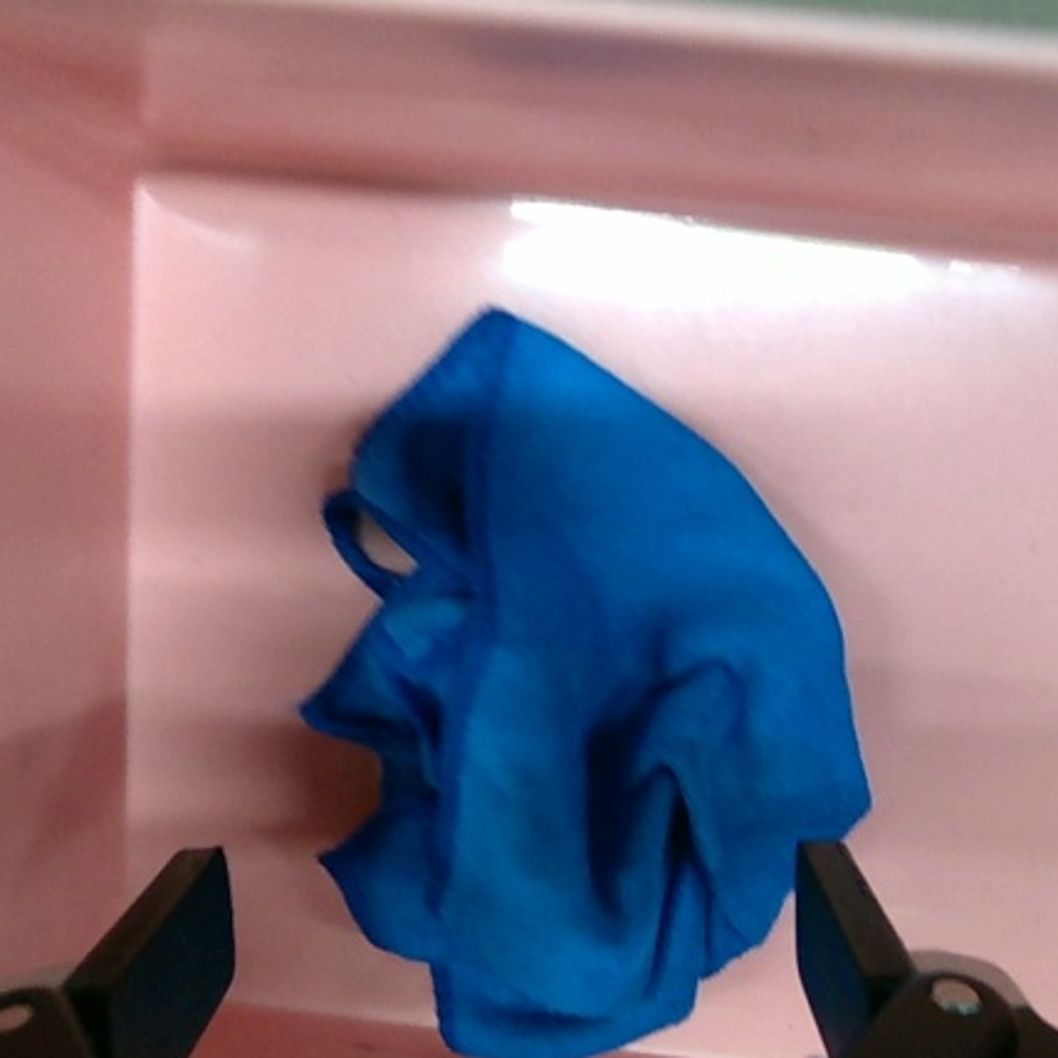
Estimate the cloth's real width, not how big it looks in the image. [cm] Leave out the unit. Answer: 14.7
